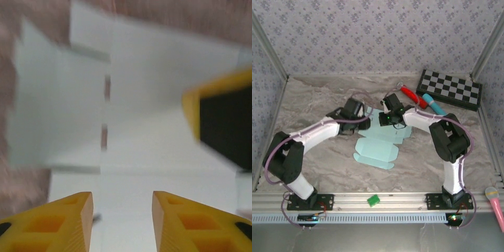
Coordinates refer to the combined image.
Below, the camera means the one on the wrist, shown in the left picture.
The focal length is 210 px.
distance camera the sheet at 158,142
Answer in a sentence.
The range from the camera to the sheet at 158,142 is 200mm.
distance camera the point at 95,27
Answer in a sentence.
The range from the camera to the point at 95,27 is 192mm.
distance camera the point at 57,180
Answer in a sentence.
The range from the camera to the point at 57,180 is 168mm.
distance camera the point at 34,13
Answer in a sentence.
The range from the camera to the point at 34,13 is 176mm.
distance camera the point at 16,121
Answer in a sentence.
The range from the camera to the point at 16,121 is 163mm.
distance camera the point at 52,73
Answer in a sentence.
The range from the camera to the point at 52,73 is 176mm.
